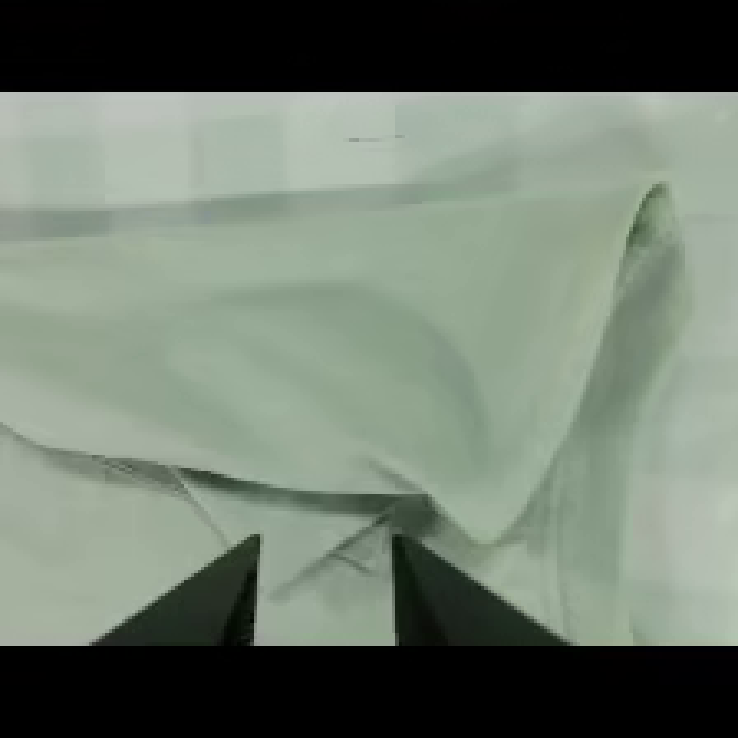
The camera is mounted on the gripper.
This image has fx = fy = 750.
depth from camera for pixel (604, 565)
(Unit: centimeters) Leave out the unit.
28.2
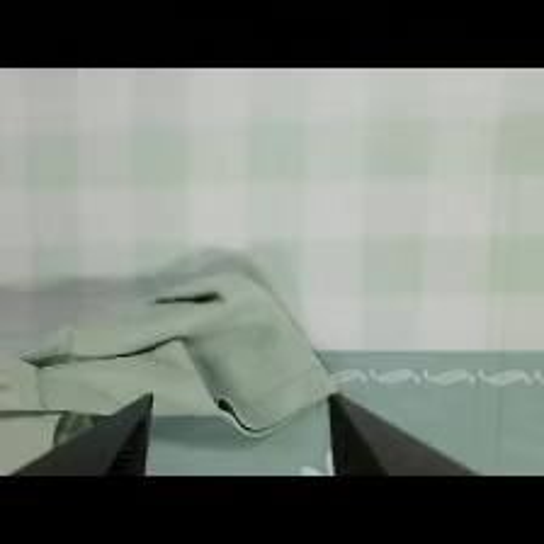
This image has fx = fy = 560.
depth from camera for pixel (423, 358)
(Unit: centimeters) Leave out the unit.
40.3
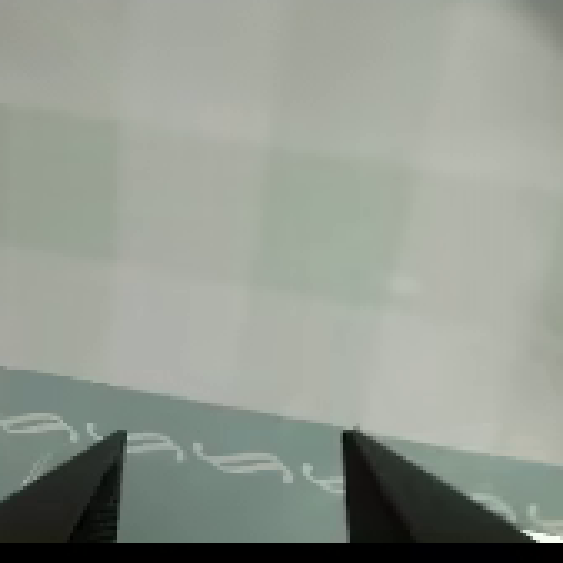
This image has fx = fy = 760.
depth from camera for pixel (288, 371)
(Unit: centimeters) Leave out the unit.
24.7
